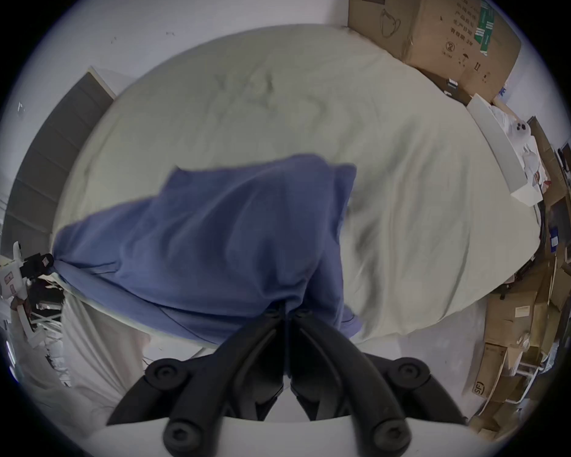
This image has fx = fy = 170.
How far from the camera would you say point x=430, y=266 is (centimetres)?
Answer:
Roughly 13.9 centimetres
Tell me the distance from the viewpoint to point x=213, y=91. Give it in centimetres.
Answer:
Roughly 26.1 centimetres
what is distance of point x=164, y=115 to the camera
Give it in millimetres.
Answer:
Roughly 268 millimetres
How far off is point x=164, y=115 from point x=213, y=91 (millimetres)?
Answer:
Roughly 126 millimetres
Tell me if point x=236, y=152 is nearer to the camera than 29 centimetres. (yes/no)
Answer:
Yes
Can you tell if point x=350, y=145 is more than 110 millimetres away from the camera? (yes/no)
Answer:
Yes
